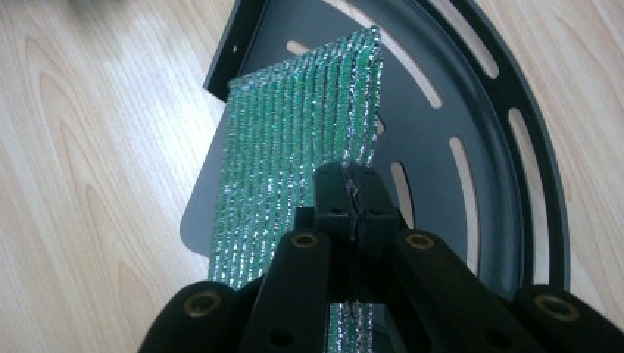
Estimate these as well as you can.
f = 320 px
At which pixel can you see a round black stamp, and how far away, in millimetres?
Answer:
no round black stamp in this image
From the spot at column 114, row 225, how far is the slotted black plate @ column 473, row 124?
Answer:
approx. 249 mm
